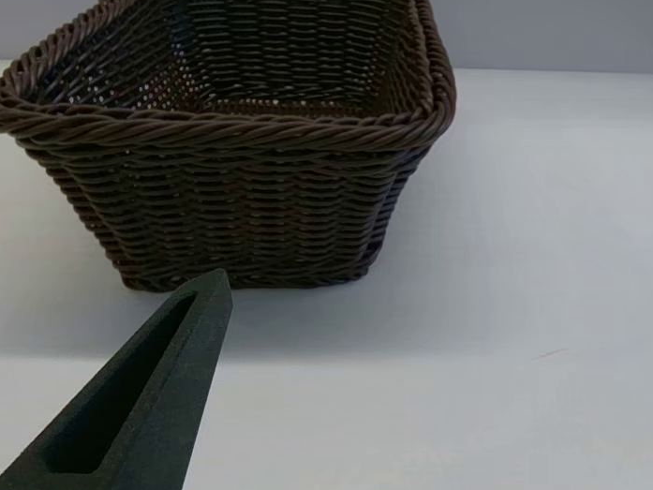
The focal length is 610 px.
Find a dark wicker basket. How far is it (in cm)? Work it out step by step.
Pixel: (235, 160)
Edge pixels: (4, 133), (441, 133)
Size in pixels = 441 - 4 = 437 px
Real size ≈ 17.6 cm
Depth = focal length * real size / size in pixels = 610 * 17.6 / 437 = 24.6 cm
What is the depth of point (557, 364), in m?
0.290
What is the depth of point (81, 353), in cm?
29.1
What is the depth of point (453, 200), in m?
0.416
